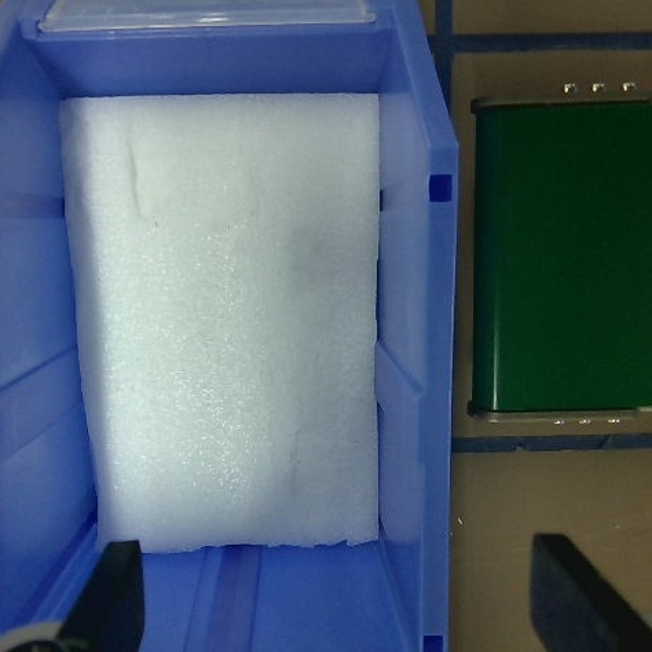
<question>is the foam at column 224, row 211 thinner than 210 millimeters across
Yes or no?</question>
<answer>Yes.</answer>
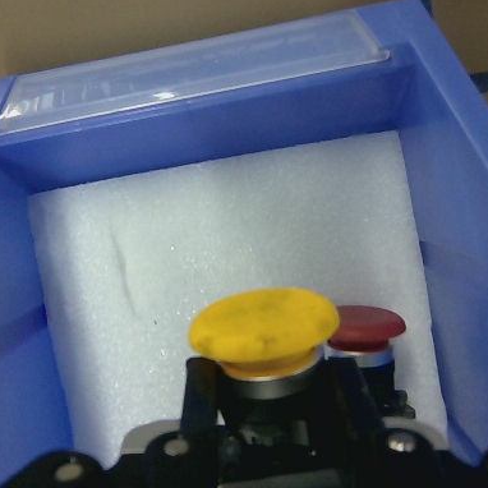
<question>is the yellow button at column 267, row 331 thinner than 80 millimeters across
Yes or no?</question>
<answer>Yes.</answer>
